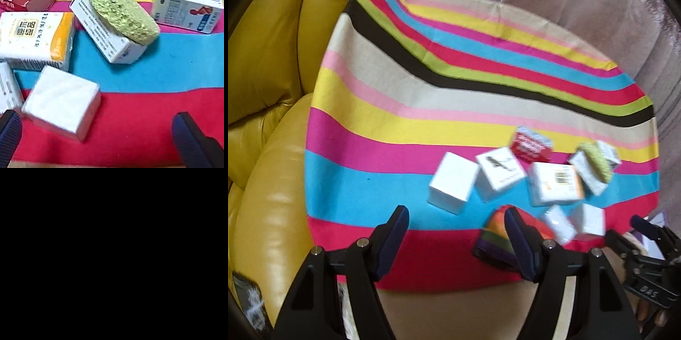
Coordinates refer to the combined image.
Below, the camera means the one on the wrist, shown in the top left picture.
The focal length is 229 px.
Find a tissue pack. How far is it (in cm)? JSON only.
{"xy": [32, 40], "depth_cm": 18.7}
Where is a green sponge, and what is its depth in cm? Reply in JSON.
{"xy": [118, 10], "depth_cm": 16.0}
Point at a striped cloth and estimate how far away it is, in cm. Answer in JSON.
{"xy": [210, 62], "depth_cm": 19.8}
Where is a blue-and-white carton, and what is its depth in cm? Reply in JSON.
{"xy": [188, 1], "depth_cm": 19.1}
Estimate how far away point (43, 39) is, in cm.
18.7
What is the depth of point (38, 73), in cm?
20.1
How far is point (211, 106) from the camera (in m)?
0.17
